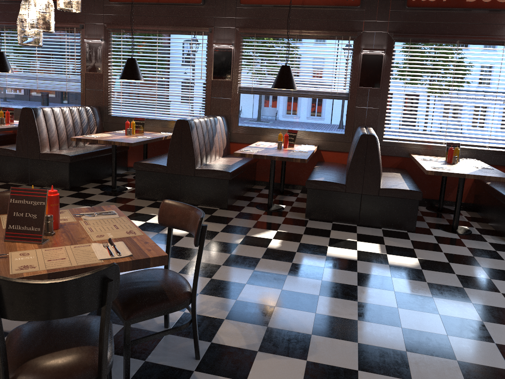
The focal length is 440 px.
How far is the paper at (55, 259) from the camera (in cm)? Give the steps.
Edges: (9, 263), (95, 253)
Actual size ≈ 38.8 cm
Size in pixels = sqrt((95 - 9)^2 + (263 - 253)^2) = 87 px
Depth = focal length * actual size / size in pixels = 440 * 38.8 / 87 = 196.2 cm
